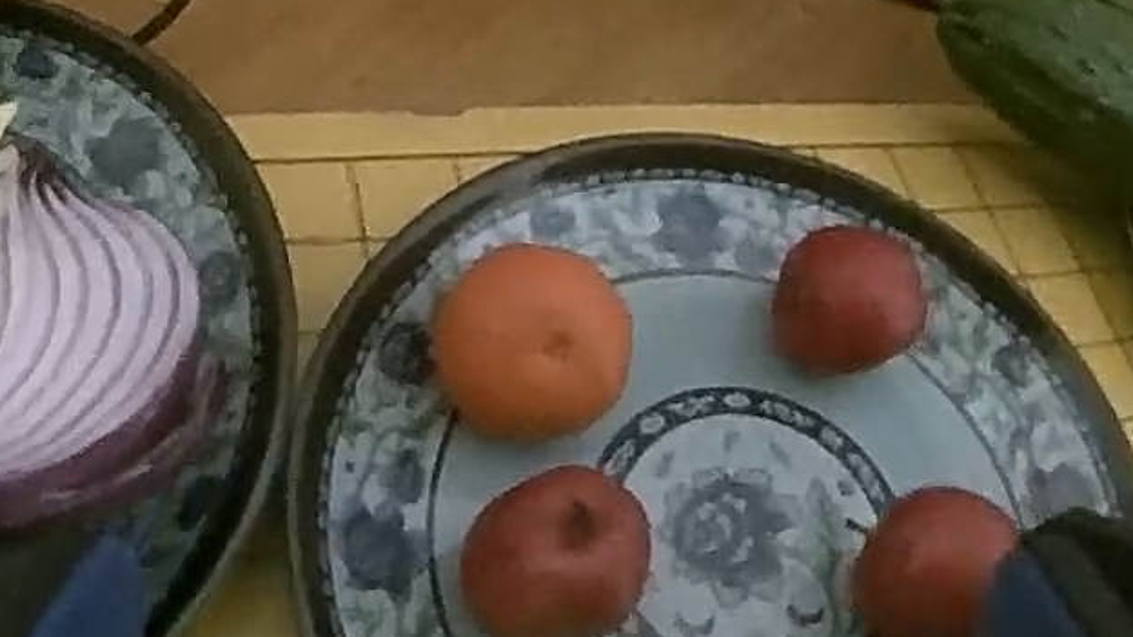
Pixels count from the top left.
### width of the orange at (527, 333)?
3.4 cm

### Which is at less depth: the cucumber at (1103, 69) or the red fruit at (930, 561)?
the red fruit

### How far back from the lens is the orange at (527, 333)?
18.7 cm

